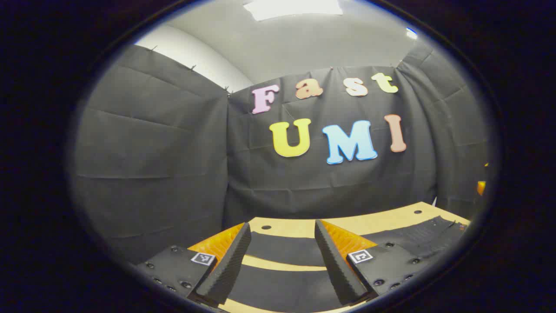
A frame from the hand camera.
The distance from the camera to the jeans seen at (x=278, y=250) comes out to 395mm.
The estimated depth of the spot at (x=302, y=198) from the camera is 783mm.
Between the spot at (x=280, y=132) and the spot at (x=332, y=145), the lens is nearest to the spot at (x=332, y=145).
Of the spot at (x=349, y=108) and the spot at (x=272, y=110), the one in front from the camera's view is the spot at (x=349, y=108).
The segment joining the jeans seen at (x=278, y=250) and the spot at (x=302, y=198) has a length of 427mm.
